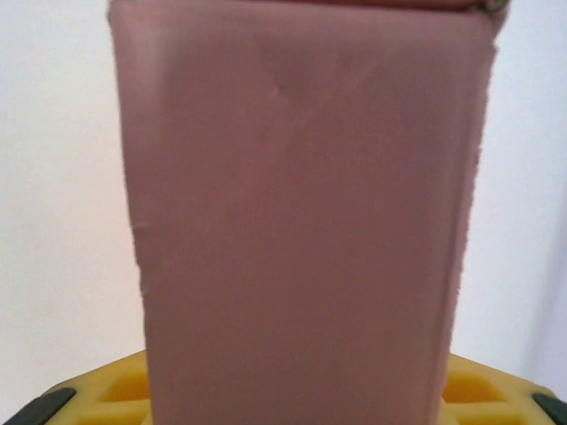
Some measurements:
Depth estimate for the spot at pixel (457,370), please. 68 millimeters
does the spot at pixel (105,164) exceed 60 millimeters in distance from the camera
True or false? true
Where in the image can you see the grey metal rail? This image doesn't seem to have a grey metal rail in it.
